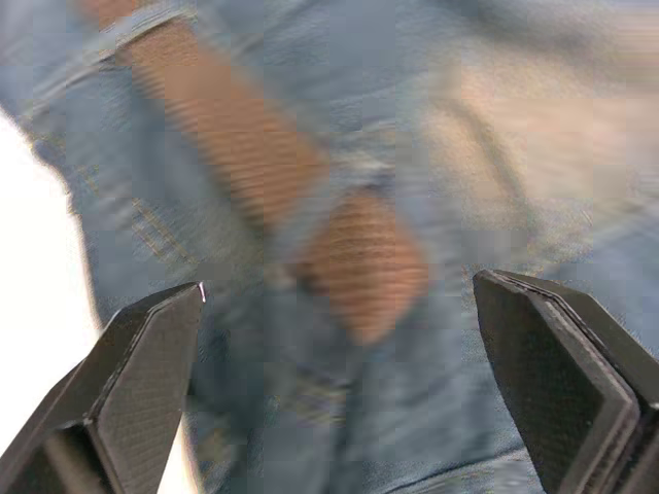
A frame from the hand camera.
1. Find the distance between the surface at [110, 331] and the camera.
That's 7.0 centimeters.
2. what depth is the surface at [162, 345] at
It's roughly 7.8 centimeters from the lens.
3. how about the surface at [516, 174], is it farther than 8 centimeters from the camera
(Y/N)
Y.
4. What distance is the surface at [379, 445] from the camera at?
Around 14.3 centimeters.
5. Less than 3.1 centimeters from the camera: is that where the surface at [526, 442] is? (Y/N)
N.
